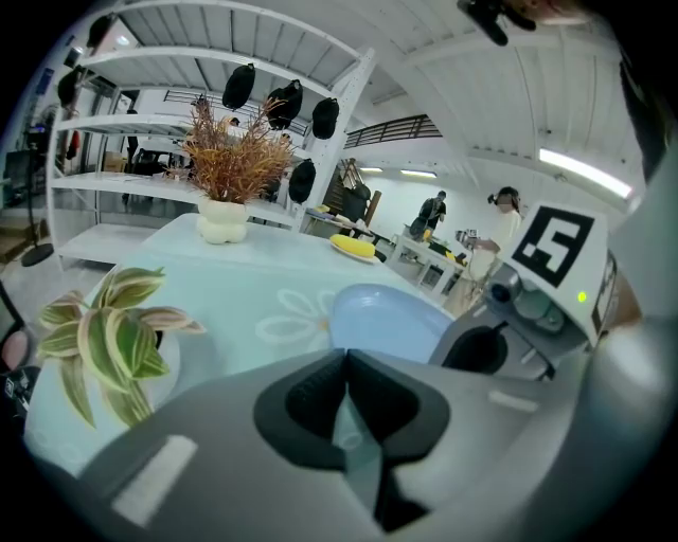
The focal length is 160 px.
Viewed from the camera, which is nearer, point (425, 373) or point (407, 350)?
point (425, 373)

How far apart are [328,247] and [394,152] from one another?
5.181 metres

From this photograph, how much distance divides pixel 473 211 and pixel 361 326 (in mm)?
4428

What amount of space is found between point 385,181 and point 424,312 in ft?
19.003

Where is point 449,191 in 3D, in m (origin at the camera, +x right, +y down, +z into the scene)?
(2.776, -2.065, 3.462)

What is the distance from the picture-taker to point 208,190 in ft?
0.695

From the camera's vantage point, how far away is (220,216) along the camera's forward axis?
0.238m

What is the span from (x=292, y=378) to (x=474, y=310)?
0.166 m

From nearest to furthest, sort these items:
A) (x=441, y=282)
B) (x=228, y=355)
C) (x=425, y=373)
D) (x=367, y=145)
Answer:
(x=425, y=373) → (x=228, y=355) → (x=441, y=282) → (x=367, y=145)

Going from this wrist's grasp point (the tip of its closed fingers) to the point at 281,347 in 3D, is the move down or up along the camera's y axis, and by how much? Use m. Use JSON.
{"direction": "down", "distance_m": 0.023}

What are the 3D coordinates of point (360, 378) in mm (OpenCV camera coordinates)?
(10, 64, 83)

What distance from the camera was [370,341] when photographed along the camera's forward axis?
0.194m

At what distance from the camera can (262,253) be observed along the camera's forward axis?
302mm

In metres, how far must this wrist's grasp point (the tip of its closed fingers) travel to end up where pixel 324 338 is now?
0.077

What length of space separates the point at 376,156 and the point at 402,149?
115.2 centimetres

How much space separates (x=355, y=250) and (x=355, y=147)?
594.3 centimetres

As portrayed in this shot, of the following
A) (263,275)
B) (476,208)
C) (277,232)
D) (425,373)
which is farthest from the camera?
(476,208)

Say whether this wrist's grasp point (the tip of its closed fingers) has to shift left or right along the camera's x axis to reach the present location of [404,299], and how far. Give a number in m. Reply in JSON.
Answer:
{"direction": "right", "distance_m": 0.110}

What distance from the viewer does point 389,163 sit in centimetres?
456.6

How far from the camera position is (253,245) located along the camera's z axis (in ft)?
1.054

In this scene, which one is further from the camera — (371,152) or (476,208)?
(371,152)

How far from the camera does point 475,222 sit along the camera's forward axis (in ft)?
9.940

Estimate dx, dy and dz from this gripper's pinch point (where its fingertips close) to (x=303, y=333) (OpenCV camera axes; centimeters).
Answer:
(-5.2, 1.8, 5.9)

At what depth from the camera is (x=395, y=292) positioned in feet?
0.968

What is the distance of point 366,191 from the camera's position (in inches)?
71.12

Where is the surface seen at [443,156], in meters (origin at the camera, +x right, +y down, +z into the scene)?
(2.411, -2.752, 2.985)

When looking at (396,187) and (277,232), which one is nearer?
(277,232)
